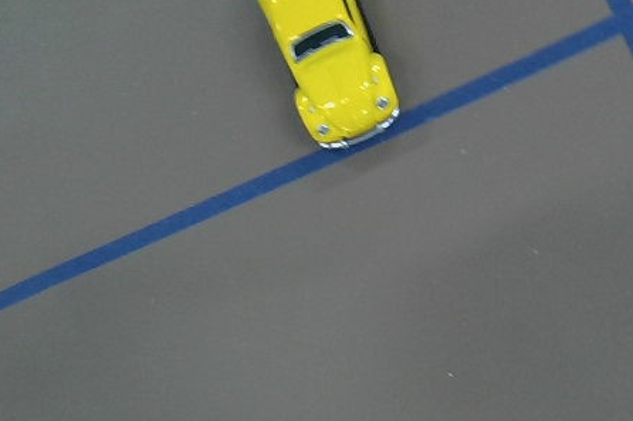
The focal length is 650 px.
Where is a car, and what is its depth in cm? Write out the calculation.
Pixel: (345, 98)
Endpoints: (286, 64), (371, 34)
Size in the image = √((371 − 286)² + (64 − 34)²) = 90 px
Physical size ≈ 4.2 cm
Distance from the camera = focal length × physical size / size in the image = 650 × 4.2 / 90 = 30.3 cm
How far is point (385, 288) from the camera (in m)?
0.323
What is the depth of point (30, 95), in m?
0.381
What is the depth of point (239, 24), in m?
0.355
